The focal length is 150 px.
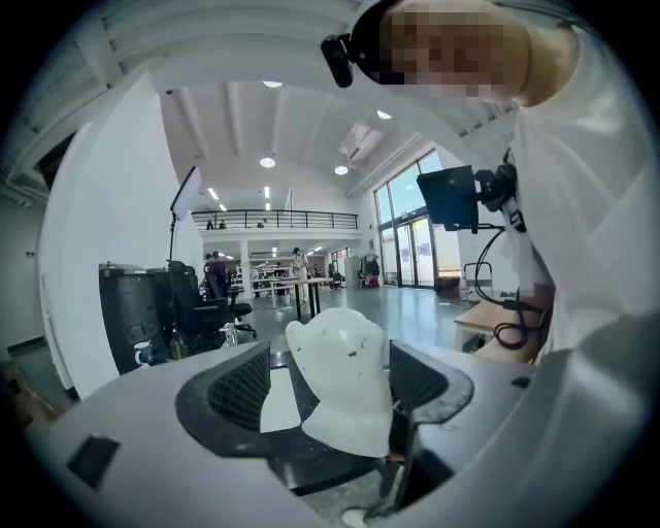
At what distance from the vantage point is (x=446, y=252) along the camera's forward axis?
13.376 ft

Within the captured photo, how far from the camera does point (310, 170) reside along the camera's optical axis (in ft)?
19.513

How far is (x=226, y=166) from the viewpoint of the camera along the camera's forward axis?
4607 millimetres

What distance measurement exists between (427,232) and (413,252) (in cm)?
85.1

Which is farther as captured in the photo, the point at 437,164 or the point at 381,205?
the point at 381,205

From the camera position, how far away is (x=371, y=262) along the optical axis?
6219 millimetres

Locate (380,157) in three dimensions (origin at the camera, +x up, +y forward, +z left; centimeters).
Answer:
(391.6, 482.6, -170.2)

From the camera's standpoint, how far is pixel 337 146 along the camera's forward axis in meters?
4.844

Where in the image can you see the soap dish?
[345, 382]

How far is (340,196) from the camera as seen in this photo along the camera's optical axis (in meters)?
6.621

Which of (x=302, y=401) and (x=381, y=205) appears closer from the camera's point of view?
(x=302, y=401)

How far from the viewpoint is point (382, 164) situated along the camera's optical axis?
480.4 centimetres

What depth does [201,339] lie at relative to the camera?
145.9 centimetres

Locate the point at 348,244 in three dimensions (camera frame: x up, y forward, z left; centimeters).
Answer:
(96.1, 702.6, -70.4)

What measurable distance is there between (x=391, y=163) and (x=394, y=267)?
3900 mm

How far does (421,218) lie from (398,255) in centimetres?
161.3

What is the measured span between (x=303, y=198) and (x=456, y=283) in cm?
610.0

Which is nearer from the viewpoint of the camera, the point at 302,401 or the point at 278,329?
the point at 302,401
